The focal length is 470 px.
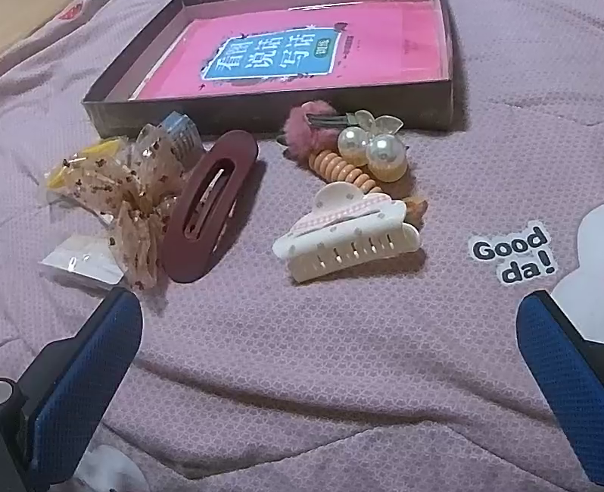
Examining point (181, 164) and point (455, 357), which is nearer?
point (455, 357)

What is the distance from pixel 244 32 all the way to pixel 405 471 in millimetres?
433

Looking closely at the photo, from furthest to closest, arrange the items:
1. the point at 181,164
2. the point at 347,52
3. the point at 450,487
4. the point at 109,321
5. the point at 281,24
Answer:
the point at 281,24 → the point at 347,52 → the point at 181,164 → the point at 450,487 → the point at 109,321

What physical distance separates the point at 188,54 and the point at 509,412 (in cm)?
43.2

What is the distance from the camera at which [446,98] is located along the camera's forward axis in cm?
28.8

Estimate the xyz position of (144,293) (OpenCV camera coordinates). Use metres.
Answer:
(-0.095, 0.031, 0.271)

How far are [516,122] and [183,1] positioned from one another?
408 mm

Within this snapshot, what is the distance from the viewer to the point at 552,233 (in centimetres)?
24.0

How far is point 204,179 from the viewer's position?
28.9 cm

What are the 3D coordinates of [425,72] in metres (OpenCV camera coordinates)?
(0.100, -0.138, 0.347)

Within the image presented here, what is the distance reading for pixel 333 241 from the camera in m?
0.242

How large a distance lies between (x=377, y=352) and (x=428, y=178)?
119 millimetres

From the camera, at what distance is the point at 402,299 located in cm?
23.9

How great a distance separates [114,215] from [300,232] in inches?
4.59

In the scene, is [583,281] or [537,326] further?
[583,281]

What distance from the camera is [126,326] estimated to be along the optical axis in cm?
10.9

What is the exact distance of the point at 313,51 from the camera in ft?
1.296

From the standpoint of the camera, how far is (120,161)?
13.29 inches

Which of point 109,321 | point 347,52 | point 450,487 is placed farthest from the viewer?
point 347,52

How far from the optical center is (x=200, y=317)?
254 millimetres

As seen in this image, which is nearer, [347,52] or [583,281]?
[583,281]

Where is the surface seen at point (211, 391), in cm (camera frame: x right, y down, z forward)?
(-4.8, 7.8, 23.4)

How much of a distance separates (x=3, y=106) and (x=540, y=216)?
57.6 cm
